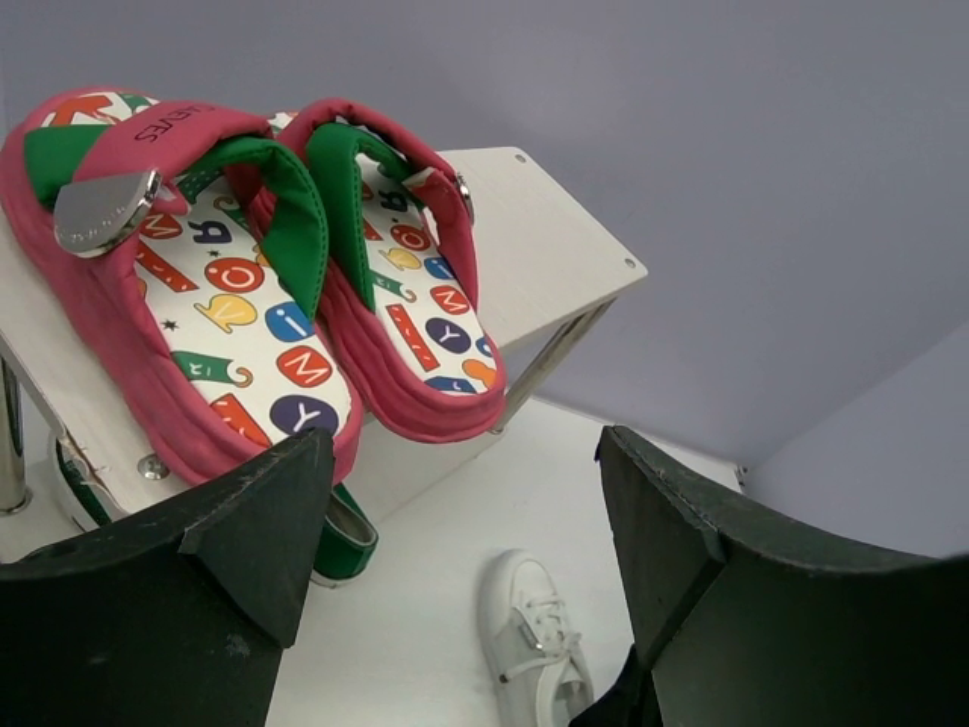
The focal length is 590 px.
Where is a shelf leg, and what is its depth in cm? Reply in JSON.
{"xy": [523, 386], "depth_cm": 68.5}
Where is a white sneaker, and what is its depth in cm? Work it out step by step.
Position in the image: (530, 642)
Edge pixels: (485, 652), (572, 630)
Size in the image = sqrt((572 - 485)**2 + (652 - 630)**2) = 90 px
True size ~ 9.2 cm
Depth = focal length * true size / size in the image = 590 * 9.2 / 90 = 60.3 cm
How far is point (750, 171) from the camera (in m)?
0.658
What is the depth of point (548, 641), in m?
0.586
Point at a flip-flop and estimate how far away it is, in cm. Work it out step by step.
Position in the image: (193, 311)
Edge pixels: (97, 354), (320, 208)
Size in the image = sqrt((320 - 97)**2 + (354 - 208)**2) = 267 px
True size ~ 11.1 cm
Depth = focal length * true size / size in the image = 590 * 11.1 / 267 = 24.5 cm
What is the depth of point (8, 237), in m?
0.260
